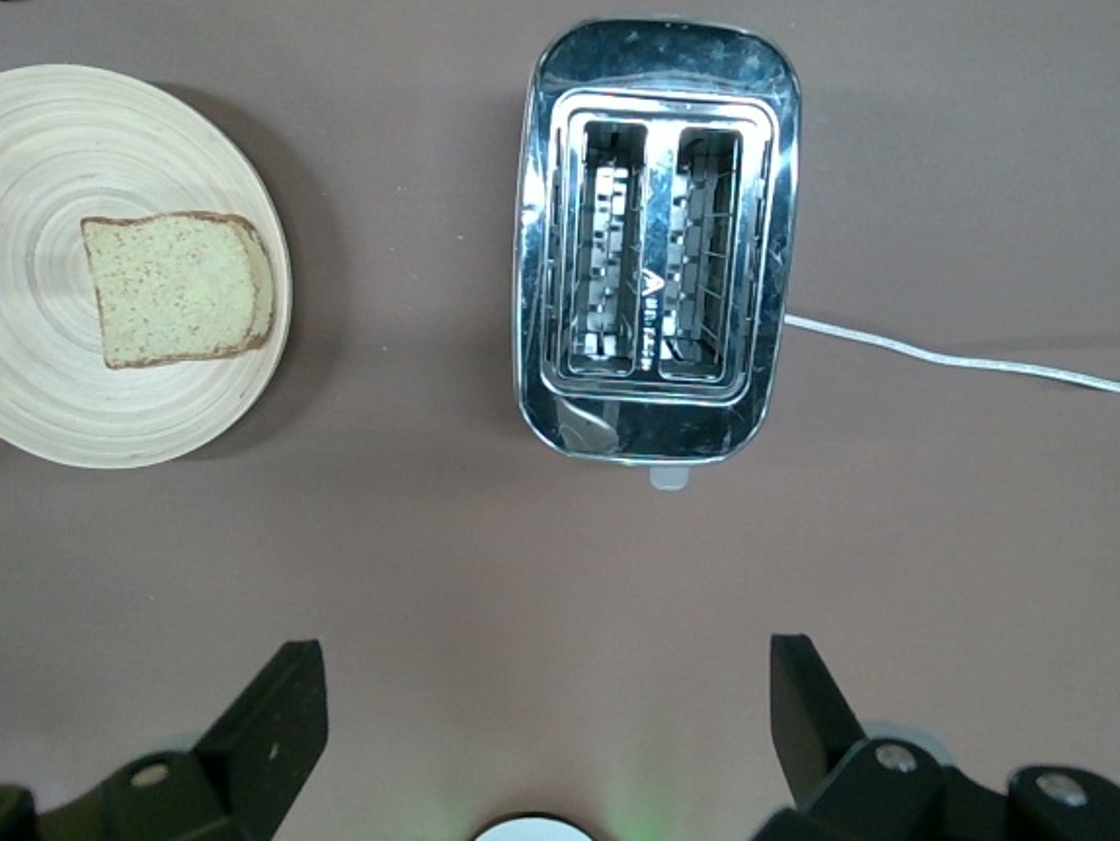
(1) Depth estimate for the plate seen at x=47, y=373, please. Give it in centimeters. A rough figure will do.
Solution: around 60 cm
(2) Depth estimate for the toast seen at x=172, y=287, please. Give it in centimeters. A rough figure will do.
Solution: around 57 cm
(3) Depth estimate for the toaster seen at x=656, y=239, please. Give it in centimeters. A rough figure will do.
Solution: around 42 cm
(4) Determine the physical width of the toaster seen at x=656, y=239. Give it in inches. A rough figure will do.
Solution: around 6 in
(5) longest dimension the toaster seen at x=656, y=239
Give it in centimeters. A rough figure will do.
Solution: around 24 cm
